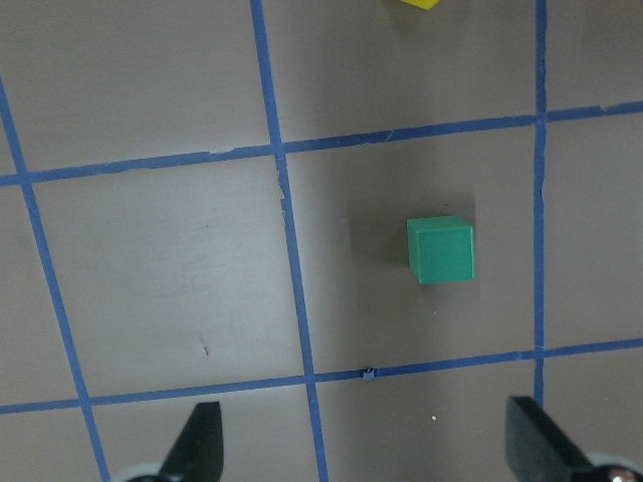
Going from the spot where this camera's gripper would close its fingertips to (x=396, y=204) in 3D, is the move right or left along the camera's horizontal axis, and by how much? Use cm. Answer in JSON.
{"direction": "right", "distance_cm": 5.6}

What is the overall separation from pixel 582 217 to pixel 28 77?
0.53m

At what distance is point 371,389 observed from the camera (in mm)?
492

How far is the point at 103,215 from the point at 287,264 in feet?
0.59

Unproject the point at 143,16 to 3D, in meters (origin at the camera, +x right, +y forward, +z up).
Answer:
(-0.155, 0.399, 0.194)

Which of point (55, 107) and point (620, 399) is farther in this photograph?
point (620, 399)

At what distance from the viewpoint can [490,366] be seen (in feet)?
1.60

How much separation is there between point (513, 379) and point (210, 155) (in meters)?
0.38

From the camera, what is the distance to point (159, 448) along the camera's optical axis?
508mm

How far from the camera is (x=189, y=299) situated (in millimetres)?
465

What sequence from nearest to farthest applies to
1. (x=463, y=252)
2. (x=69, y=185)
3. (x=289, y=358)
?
(x=463, y=252), (x=69, y=185), (x=289, y=358)

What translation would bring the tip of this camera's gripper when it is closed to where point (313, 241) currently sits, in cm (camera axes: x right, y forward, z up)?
(-2.2, 29.1, 5.9)

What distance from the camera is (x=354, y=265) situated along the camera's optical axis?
18.02 inches

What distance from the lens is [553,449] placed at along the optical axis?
0.11 metres

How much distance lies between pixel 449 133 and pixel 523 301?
18.7cm

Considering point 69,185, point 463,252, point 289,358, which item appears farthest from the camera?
point 289,358

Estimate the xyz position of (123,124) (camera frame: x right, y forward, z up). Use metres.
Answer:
(-0.182, 0.422, 0.108)

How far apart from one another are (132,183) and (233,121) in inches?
4.43

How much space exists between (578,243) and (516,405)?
0.37 meters

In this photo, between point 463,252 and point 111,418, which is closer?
point 463,252

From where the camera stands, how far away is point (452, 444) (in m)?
0.51

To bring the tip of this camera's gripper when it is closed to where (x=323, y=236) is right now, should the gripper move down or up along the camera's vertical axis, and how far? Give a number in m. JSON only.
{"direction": "up", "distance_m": 0.064}

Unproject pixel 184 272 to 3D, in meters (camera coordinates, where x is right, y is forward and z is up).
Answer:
(-0.137, 0.458, -0.029)

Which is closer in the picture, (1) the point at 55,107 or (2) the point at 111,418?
(1) the point at 55,107

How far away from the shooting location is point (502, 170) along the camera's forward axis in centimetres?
43.6

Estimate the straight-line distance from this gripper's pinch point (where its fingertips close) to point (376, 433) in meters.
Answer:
0.38

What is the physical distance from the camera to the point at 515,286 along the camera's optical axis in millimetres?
465
